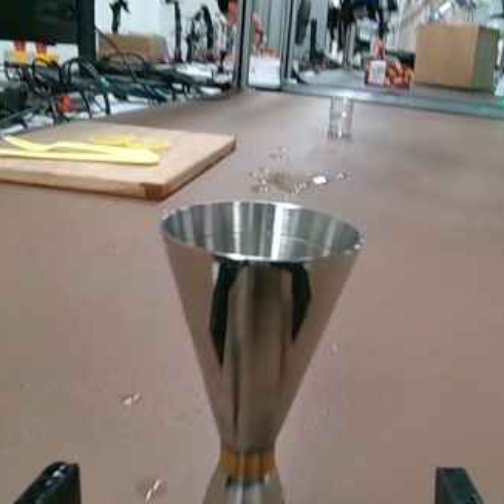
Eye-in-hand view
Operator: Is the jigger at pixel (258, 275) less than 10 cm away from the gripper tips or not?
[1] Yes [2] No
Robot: 1
